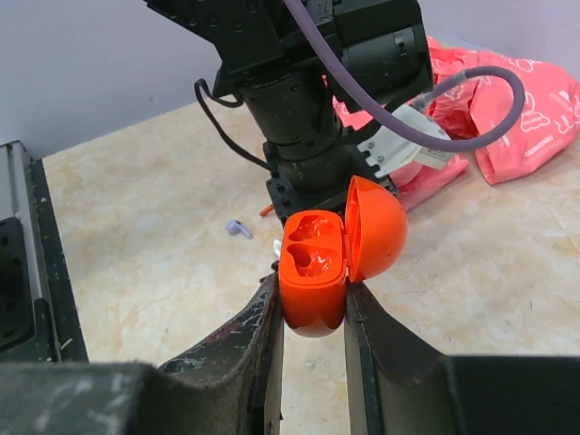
Input: Planning a pinch grasp on the lid: how wide is it, in cm? Number only.
Output: 2.0
Input: What's the span of the lid along its longest direction, in cm? Number only.
Output: 2.9
Input: What's the camera's distance to the lid, in cm? Number only.
Output: 12.0
